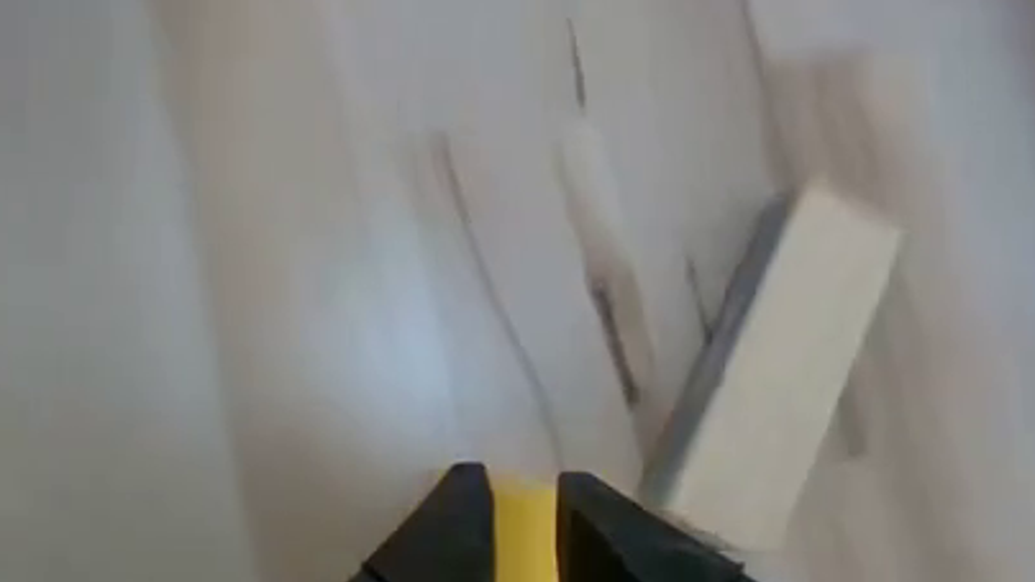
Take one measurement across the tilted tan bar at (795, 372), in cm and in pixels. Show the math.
Actual size ~ 2.7 cm
Endpoints: (714, 335), (842, 394)
Size in the image = sqrt((842 - 714)**2 + (394 - 335)**2) = 141 px
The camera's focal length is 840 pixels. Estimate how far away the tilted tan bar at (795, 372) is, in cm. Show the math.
Depth = focal length * actual size / size in the image = 840 * 2.7 / 141 = 16.1 cm
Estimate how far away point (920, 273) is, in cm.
18.8
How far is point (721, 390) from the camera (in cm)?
15.9
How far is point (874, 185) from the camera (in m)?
0.19
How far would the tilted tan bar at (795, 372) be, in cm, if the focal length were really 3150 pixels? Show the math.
Depth = focal length * actual size / size in the image = 3150 * 2.7 / 141 = 60.3 cm
